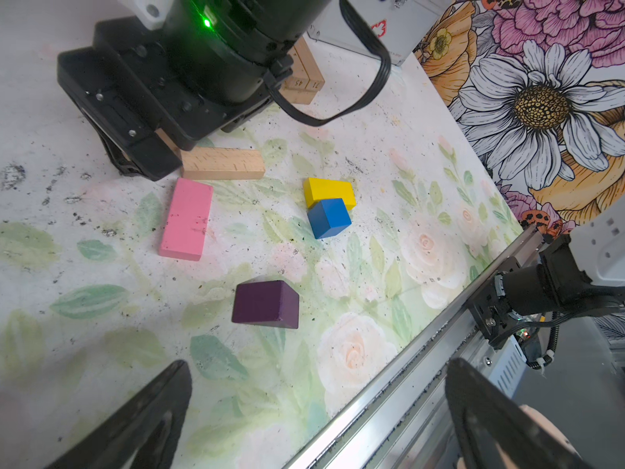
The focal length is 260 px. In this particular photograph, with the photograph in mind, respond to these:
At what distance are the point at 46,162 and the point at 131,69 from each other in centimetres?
11.7

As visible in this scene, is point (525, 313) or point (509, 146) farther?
point (509, 146)

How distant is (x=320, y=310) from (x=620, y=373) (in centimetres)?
70.0

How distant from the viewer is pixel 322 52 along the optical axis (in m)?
0.437

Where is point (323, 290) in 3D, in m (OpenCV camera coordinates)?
(0.011, 0.051, 0.264)

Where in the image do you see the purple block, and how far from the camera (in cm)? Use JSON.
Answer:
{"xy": [265, 302], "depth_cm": 20.9}

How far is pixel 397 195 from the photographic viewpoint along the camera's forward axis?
15.19 inches

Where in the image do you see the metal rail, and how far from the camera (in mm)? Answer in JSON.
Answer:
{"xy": [401, 373], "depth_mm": 274}

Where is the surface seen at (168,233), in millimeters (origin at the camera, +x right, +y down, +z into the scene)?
(-107, -1, 200)

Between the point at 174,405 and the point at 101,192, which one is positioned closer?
the point at 174,405

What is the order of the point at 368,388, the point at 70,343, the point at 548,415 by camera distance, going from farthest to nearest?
the point at 548,415, the point at 368,388, the point at 70,343

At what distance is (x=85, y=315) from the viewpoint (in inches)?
6.80

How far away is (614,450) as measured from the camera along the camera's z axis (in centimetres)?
40.8

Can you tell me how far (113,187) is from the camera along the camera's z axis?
20.7cm

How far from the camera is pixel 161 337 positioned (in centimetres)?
18.7

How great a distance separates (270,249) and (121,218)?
0.117 metres

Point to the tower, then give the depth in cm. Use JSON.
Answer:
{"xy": [303, 77], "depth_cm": 30.7}

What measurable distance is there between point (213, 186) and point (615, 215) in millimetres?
408

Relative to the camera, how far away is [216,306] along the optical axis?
0.693ft

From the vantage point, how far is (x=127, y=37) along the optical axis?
137 mm
